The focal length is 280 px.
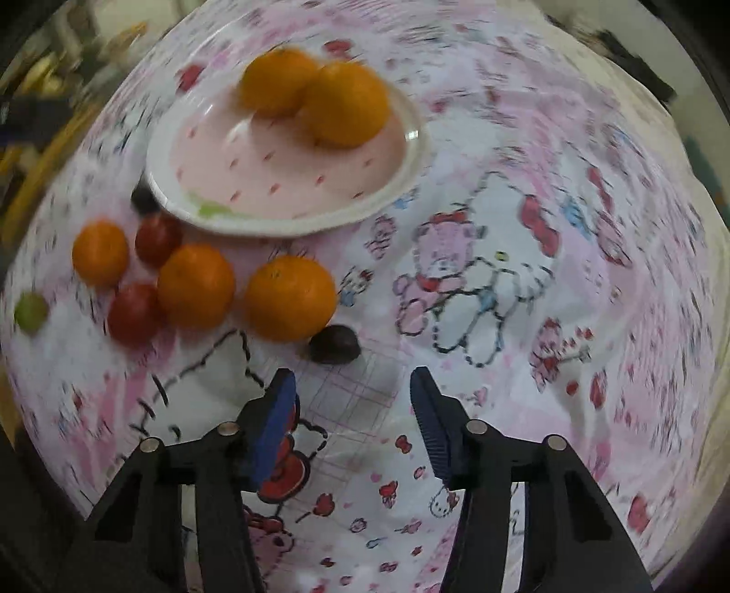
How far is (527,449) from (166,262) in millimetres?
167

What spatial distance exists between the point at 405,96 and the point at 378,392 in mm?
214

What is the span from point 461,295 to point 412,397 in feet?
0.214

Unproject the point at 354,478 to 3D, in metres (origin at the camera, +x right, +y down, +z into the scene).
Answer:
(0.001, 0.083, 0.115)

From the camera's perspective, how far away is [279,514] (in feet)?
0.332

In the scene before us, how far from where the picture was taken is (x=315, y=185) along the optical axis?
6.70 inches

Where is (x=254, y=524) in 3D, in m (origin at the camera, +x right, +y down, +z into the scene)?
(-0.047, 0.104, 0.096)

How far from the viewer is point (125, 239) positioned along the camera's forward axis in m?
0.131

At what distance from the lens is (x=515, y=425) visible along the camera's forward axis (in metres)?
0.138

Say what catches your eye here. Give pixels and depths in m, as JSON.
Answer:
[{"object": "orange", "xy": [289, 299], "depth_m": 0.120}, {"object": "dark grape", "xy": [332, 344], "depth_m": 0.130}]

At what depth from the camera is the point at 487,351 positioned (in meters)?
0.147

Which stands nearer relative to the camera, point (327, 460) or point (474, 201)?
point (327, 460)

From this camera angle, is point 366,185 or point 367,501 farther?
point 366,185

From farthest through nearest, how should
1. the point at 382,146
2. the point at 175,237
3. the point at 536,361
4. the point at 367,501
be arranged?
1. the point at 382,146
2. the point at 536,361
3. the point at 175,237
4. the point at 367,501

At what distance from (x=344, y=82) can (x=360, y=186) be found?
7.3 centimetres

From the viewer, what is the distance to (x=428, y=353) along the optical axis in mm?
142

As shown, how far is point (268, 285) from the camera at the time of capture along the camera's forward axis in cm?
12.1

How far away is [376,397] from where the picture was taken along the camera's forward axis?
13.5 cm
